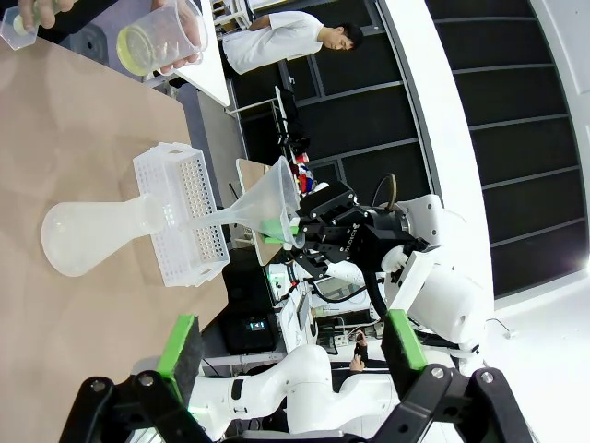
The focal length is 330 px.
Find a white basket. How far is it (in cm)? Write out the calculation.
Position in the image: (181, 262)
Edges: (164, 143), (199, 285)
Span in the image = sqrt((199 - 164)^2 + (285 - 143)^2) = 146 px
Physical span ≈ 29.1 cm
Distance = focal length * physical span / span in the image = 330 * 29.1 / 146 = 65.8 cm
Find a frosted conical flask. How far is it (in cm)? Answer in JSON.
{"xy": [83, 233], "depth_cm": 37.8}
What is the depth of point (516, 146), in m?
3.811
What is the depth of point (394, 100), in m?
4.230
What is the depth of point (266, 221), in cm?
34.5
